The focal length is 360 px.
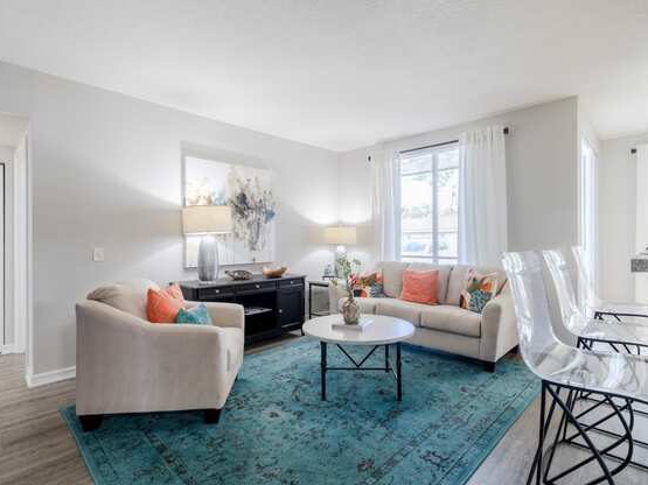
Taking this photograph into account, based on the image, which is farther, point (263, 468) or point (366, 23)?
point (366, 23)

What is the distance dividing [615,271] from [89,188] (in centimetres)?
640

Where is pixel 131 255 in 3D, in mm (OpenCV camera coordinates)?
(-1887, 132, 3571)

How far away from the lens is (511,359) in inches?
136

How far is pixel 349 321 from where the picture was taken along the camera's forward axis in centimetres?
294

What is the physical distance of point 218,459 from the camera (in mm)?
1936

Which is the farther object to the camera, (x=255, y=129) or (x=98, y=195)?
(x=255, y=129)

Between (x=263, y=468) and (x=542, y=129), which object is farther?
(x=542, y=129)

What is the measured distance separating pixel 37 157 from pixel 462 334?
13.0 feet

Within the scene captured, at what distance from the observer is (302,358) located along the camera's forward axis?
3.51 m

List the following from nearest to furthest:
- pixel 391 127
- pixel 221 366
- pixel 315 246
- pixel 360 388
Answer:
pixel 221 366 < pixel 360 388 < pixel 391 127 < pixel 315 246

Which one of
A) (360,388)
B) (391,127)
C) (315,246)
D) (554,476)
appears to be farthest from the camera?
(315,246)

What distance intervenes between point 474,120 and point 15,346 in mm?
5816

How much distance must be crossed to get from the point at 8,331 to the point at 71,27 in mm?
3383

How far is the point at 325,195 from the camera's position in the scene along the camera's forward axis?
5.68m

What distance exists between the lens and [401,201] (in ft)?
16.9

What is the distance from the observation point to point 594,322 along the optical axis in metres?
2.45

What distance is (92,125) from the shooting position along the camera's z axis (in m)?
3.35

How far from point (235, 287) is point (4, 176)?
9.34ft

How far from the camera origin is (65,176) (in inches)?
125

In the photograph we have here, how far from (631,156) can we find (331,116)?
4.14 meters

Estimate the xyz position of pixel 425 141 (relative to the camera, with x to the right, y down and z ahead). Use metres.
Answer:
(1.36, -1.35, 4.85)

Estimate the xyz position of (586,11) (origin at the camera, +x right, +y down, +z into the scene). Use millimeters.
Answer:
(1645, -1450, 2265)
